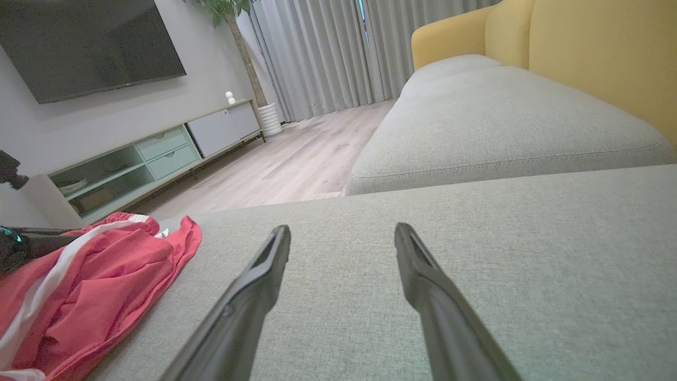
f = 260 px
Is the distance from the camera to pixel [91, 269] smaller than the distance from the camera to pixel [399, 313]?
no
Calculate the distance from pixel [91, 269] to pixel [498, 150].
58.5 cm
Estimate the true distance between pixel [549, 253] and pixel [399, 313].
11.8 cm
Any idea how far pixel [151, 292] is from pixel [598, 195]?
44.3 cm
Estimate the distance between the camera and pixel [151, 292].
26.1 cm
Which is the far one, pixel [498, 150] or pixel [598, 195]?
pixel [498, 150]
Distance of pixel [332, 123] from the lens?
291.3 cm
For this image, determine the depth of pixel [549, 253].
18.4 cm
